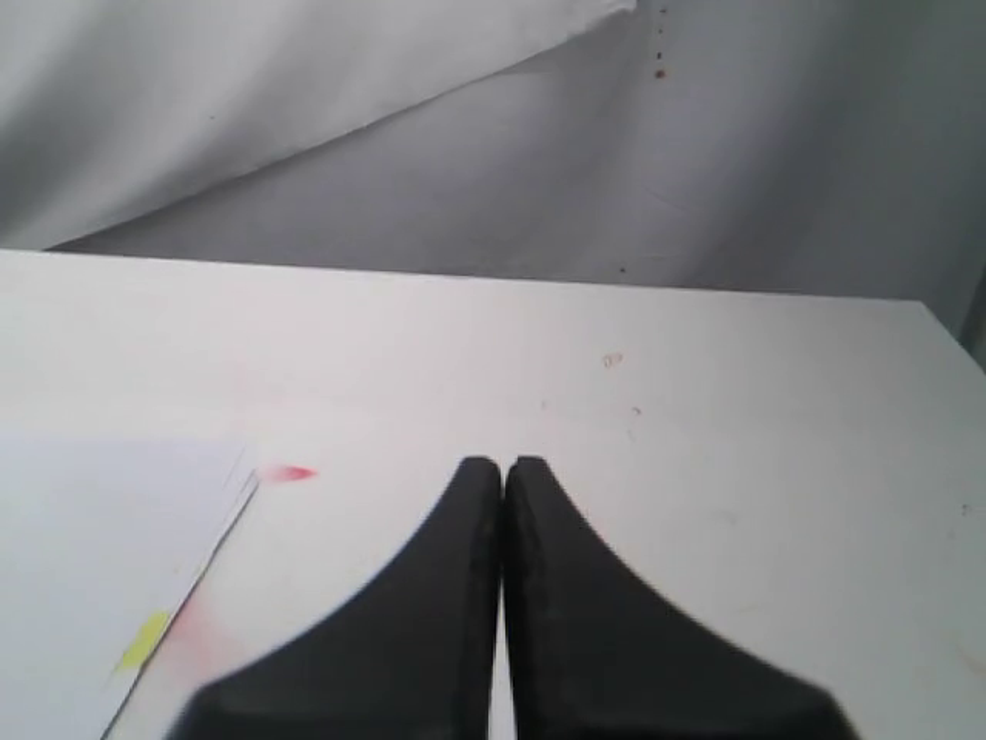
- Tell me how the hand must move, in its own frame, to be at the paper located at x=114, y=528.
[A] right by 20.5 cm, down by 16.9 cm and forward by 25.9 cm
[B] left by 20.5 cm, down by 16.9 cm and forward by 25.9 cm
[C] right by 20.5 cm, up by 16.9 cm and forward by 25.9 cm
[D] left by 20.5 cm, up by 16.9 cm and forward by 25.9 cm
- B
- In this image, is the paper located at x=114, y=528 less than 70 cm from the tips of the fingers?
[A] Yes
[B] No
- A
